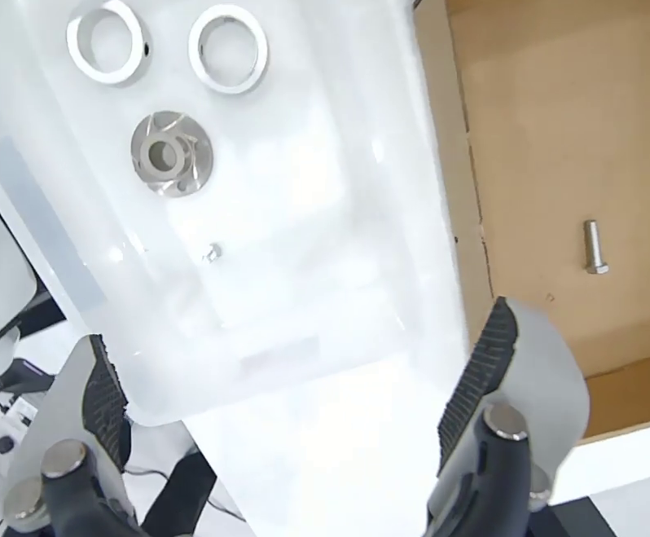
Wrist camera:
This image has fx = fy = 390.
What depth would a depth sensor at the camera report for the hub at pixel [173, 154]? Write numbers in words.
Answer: Twenty-six centimetres
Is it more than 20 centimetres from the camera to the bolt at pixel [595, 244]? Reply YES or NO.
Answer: YES
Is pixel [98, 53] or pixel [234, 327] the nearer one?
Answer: Pixel [98, 53]
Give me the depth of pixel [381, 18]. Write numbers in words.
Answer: Twenty-six centimetres
